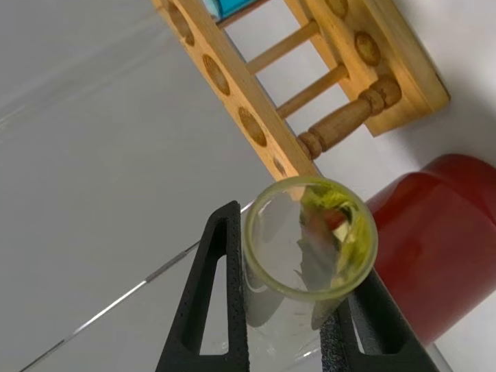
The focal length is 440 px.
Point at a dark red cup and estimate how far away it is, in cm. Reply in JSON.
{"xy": [452, 212], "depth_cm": 21.2}
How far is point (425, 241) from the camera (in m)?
0.209
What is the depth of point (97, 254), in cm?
40.1
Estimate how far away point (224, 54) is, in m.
0.197
